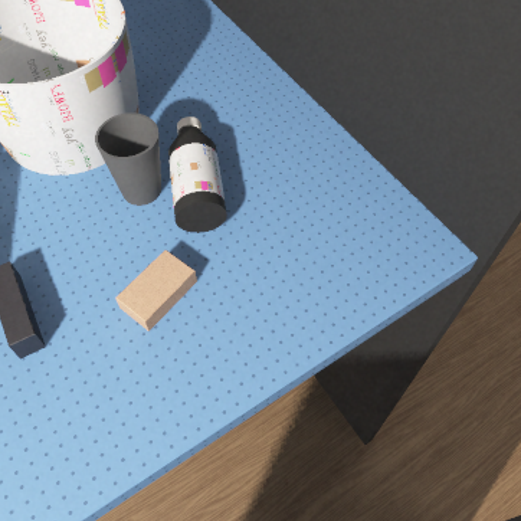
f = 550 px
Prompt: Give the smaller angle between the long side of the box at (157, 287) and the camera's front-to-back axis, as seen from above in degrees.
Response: roughly 38°

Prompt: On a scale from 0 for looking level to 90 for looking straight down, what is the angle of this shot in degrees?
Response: roughly 59°

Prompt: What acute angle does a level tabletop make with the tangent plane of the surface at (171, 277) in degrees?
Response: roughly 0°

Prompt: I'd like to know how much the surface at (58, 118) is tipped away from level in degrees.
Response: roughly 88°

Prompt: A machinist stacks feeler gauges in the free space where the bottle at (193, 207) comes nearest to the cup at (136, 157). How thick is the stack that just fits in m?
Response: roughly 0.011 m

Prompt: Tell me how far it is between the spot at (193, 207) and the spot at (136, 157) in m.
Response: roughly 0.080 m

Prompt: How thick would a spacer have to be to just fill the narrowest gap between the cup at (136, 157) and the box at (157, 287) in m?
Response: roughly 0.081 m

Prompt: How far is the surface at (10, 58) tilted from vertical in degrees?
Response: roughly 4°

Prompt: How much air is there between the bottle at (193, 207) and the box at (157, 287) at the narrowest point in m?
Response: roughly 0.034 m

